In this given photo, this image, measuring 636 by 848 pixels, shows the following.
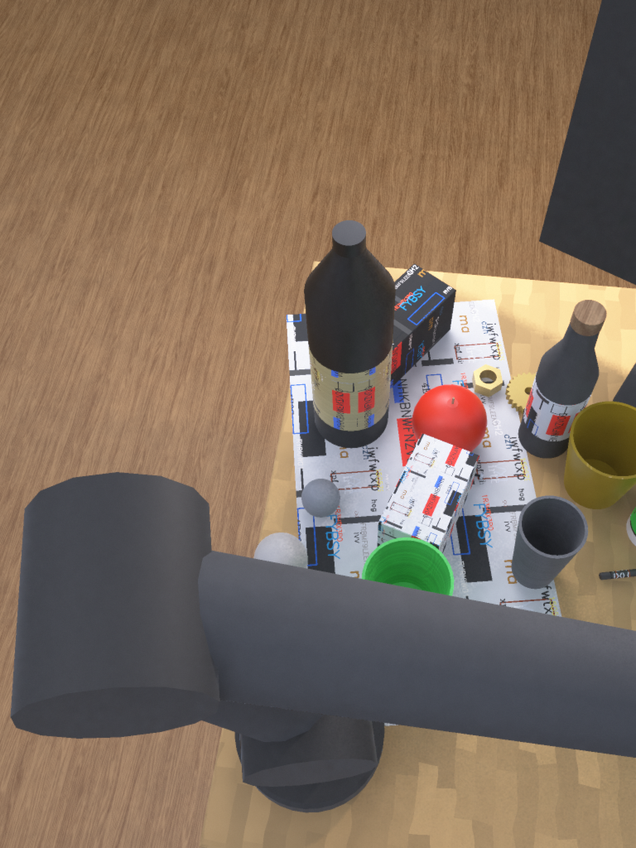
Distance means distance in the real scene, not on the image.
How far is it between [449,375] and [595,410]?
198 millimetres

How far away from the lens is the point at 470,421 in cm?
93.2

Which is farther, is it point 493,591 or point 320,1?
point 320,1

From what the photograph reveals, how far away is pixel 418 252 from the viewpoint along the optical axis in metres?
2.17

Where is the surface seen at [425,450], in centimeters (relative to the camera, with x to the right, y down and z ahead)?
(11.4, 2.8, 91.0)

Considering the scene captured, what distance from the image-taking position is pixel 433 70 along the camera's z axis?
252.3 centimetres

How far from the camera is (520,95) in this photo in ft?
8.05

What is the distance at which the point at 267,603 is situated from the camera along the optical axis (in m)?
0.48

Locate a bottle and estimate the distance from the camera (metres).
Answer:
(350, 339), 0.819 metres

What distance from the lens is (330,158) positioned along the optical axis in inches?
92.62

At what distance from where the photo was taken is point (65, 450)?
191.2 cm

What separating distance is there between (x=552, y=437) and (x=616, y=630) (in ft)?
1.28

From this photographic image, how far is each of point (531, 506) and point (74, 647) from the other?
0.53 metres

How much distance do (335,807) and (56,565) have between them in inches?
18.64

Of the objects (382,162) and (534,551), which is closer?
(534,551)

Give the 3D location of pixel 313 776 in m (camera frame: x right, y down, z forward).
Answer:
(-0.004, 0.287, 0.699)

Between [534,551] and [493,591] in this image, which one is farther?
[493,591]

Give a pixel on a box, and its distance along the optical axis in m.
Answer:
(429,493), 0.884 m

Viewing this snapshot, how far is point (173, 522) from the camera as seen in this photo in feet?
1.55
